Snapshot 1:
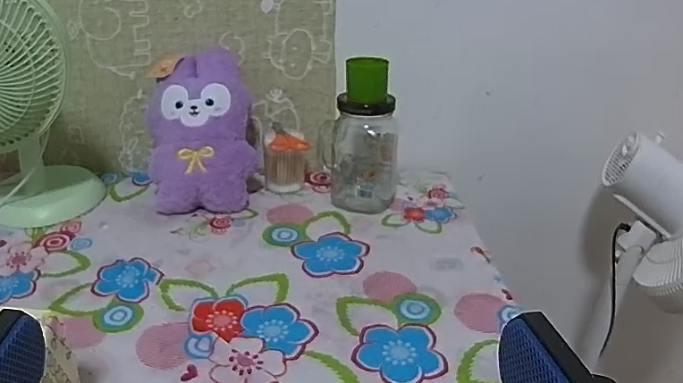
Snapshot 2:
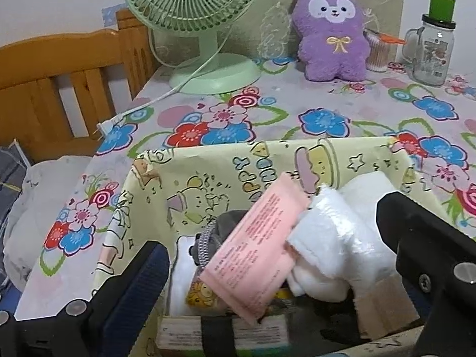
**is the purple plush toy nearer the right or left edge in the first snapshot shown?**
left

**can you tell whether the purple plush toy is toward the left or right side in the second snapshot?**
right

